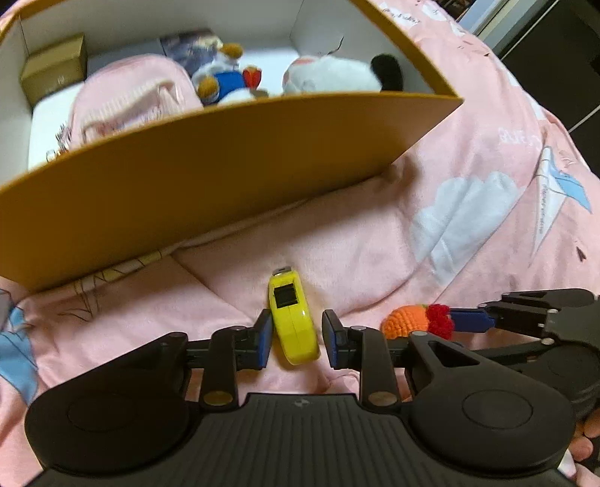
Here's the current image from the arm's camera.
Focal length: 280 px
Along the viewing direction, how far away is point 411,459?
0.040 m
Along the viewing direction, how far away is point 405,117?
0.146 m
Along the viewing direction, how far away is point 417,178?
0.215 m
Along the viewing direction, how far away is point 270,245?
0.191 m
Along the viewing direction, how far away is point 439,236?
0.215 m
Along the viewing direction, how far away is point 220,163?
0.114 m
